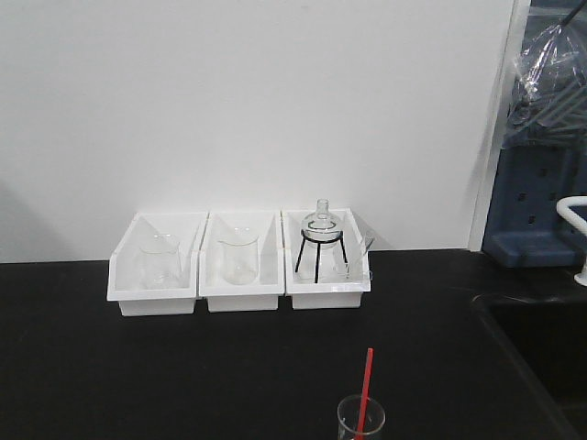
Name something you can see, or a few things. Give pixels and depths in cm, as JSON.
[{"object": "clear plastic wrap", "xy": [549, 96], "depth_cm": 85.7}, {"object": "round glass flask", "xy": [323, 230], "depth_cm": 89.9}, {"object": "blue pegboard drying rack", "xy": [543, 165], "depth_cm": 96.7}, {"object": "white faucet pipe", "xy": [563, 206], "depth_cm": 83.9}]
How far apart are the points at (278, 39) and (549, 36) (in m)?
0.508
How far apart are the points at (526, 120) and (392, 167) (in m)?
0.269
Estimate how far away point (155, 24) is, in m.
0.838
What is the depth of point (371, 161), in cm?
96.6
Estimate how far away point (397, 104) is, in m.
0.925
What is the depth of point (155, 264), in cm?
97.4
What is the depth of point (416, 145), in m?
0.961
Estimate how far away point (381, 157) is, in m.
0.964
